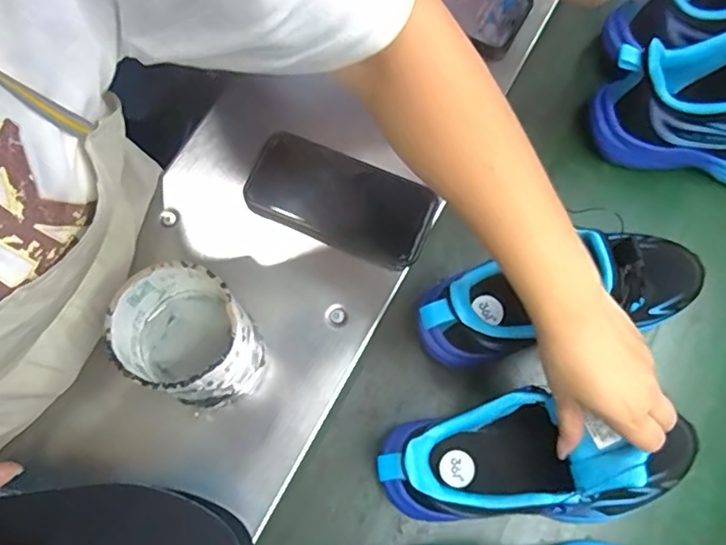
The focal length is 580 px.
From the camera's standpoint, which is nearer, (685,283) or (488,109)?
(488,109)

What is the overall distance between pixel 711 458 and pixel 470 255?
0.263 m

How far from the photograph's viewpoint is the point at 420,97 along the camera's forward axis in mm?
296

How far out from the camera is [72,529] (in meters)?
0.353

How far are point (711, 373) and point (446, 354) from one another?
9.72 inches

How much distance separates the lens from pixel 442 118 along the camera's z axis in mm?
299

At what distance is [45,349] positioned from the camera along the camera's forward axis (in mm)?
401

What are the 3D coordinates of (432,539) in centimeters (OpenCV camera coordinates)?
(5.5, 21.1, 46.0)

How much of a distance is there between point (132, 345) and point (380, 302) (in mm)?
314

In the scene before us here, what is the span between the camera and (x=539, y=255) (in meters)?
0.324

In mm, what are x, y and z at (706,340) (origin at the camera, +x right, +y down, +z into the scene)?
(311, 61, 528)

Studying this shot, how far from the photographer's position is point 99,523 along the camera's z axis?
1.172 feet

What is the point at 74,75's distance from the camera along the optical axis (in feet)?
0.765

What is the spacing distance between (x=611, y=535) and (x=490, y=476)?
124mm

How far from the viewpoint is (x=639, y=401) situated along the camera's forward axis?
0.344 meters

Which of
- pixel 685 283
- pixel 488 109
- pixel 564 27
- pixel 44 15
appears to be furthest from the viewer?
pixel 564 27

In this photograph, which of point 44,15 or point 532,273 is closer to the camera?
point 44,15

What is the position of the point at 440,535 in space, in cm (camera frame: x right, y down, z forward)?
(6.2, 20.9, 46.4)

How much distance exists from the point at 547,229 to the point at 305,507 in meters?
0.305

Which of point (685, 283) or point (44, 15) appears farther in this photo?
point (685, 283)

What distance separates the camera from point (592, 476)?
385mm

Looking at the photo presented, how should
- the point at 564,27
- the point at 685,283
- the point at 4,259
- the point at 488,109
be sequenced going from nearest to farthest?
the point at 4,259 → the point at 488,109 → the point at 685,283 → the point at 564,27

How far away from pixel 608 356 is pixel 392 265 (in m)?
0.206
